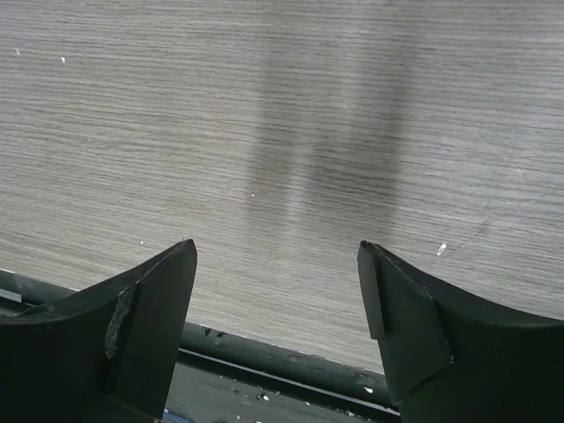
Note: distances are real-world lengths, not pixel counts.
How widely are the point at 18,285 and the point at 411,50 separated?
14.28 inches

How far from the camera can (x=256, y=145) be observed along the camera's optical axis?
0.646 feet

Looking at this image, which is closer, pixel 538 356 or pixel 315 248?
pixel 538 356

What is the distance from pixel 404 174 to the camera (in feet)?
0.593

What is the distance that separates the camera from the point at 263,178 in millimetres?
202

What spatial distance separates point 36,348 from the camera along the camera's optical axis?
0.056 metres

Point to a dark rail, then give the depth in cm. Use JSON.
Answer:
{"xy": [282, 360], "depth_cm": 26.5}

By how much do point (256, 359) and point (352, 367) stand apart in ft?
0.267

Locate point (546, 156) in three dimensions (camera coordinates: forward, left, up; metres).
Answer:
(0.161, -0.124, 0.026)

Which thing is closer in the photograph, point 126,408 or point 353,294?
point 126,408

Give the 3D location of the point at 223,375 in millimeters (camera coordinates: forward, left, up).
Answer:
(263, 46, -126)

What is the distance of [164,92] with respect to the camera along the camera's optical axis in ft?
0.659

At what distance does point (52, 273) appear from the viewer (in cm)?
27.5

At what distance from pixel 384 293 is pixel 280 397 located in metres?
0.174

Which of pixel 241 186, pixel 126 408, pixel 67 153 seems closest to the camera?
pixel 126 408

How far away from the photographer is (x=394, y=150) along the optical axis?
0.585 feet

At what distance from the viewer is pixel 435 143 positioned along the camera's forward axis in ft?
0.565
